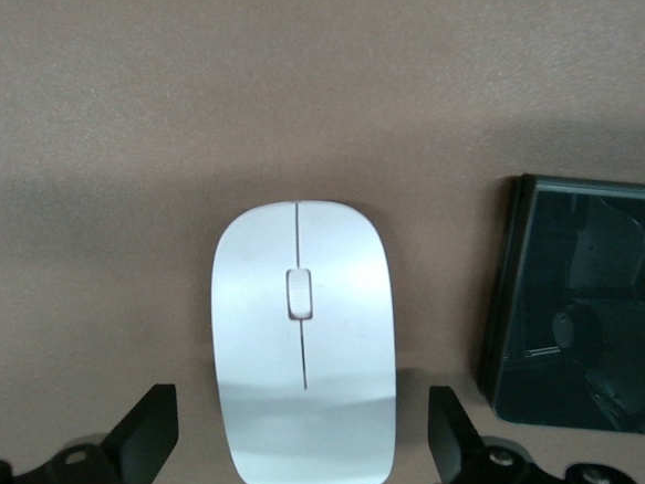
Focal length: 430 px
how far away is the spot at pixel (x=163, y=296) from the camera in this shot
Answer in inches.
The depth is 6.0 in.

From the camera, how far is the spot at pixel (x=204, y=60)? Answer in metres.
It's roughly 0.134 m from the lens.

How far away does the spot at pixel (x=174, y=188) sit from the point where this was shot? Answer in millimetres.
143 mm.

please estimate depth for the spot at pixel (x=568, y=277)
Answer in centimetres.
Looks like 13.3 cm.

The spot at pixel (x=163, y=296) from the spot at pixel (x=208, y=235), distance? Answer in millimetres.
My estimate is 28 mm.

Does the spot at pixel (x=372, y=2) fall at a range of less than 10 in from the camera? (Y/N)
Y

